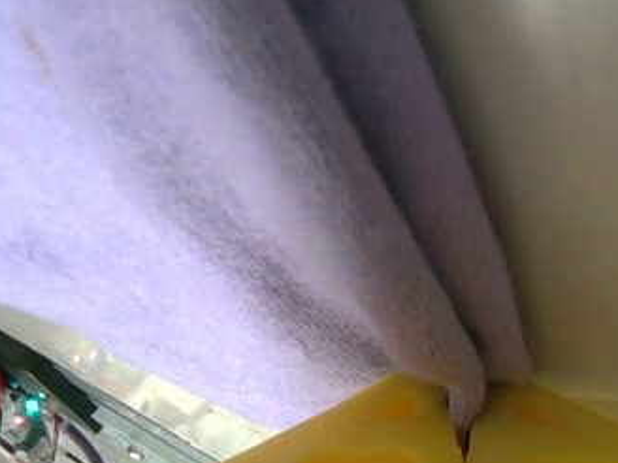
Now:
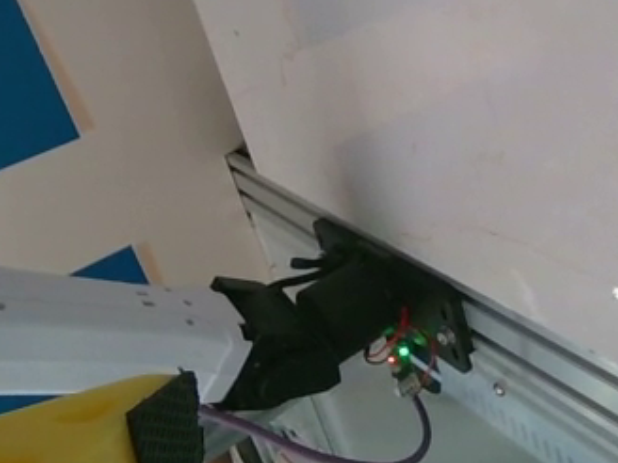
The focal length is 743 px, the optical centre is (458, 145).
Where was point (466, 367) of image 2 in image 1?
[95, 428]
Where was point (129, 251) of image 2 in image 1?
out of view
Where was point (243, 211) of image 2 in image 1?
out of view
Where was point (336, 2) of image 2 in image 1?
out of view
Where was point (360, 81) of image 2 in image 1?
out of view
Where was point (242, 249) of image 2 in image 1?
out of view
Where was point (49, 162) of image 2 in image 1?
out of view
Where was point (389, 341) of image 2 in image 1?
out of view
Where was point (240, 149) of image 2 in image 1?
out of view
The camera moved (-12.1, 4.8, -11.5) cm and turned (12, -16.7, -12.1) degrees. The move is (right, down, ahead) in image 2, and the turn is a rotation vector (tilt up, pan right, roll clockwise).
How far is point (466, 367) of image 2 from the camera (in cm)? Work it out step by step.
In image 1: (95, 428)
Lens distortion: small
Corrected for the turn = (95, 428) rotated by (-12, 16.7, 12.1) degrees = (250, 519)
Parallax in x = 250 - 466 = -216 px
Pixels from centre = 250 - 458 = -208 px
Depth = (focal length × move right - pixels from centre × move ahead) / parallax = (743 × (-12.1) - (-208) × (-11.5)) / (-216) = (-8990.3 - 2392) / (-216) = -11382.3 / (-216) = 52.7 cm
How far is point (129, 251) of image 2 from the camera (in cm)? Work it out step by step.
In image 1: out of view, so can't triangulate
Estimated depth ≈ 75.7 cm
